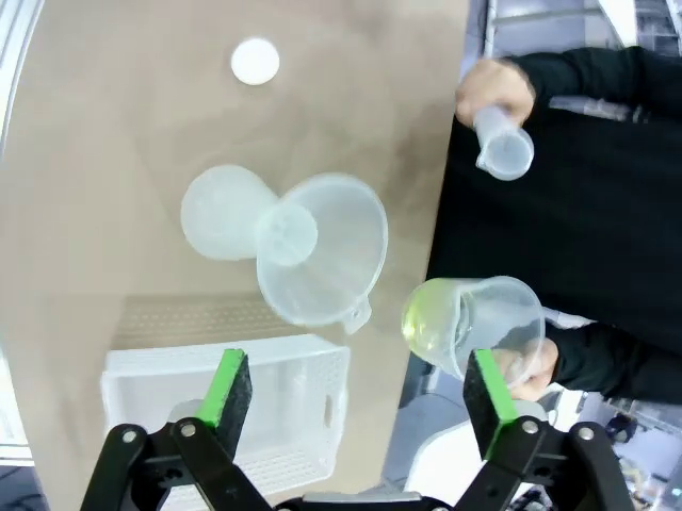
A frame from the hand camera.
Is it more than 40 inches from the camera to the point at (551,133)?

No.

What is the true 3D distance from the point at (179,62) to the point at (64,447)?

Roughly 18.4 inches.

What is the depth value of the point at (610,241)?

Roughly 17.3 inches.

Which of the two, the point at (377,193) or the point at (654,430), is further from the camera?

The point at (654,430).

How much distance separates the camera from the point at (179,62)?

Roughly 13.5 inches.

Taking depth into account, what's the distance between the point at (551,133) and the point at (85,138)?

Roughly 23.8 inches.

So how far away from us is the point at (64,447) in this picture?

Roughly 13.4 inches.

